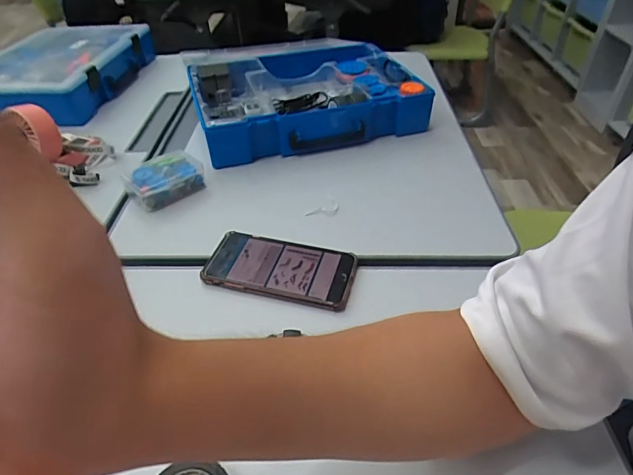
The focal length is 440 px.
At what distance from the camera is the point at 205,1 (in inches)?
60.99

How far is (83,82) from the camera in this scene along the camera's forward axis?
77.6cm

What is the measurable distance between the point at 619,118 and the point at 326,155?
1.557 metres

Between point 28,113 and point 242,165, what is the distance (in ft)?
0.939

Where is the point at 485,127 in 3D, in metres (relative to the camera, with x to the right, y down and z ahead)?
(0.697, -0.455, 1.814)

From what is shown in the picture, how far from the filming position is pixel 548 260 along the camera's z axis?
0.849 feet

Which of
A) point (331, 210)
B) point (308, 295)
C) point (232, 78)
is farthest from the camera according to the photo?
point (232, 78)

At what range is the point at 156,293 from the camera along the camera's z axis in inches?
18.29

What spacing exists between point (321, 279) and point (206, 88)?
1.466 feet

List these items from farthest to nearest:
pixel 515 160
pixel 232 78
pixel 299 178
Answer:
pixel 515 160 > pixel 232 78 > pixel 299 178

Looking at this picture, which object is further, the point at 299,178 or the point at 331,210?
the point at 299,178

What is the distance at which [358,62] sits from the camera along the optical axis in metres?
0.773

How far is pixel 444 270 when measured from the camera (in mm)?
485

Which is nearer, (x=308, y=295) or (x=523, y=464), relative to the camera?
(x=523, y=464)

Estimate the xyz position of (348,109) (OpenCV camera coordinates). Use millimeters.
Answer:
(47, -186, 637)

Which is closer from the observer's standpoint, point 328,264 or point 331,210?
point 328,264

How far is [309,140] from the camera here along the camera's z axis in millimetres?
656

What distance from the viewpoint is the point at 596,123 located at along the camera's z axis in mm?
1757

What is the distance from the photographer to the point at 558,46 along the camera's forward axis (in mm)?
1966

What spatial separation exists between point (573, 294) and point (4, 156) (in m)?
0.264

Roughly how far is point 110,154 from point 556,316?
0.631 metres

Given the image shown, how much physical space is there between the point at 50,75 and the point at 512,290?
2.736 feet

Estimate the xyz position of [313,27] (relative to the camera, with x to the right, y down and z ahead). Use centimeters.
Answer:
(-1.6, -107.5, 224.6)
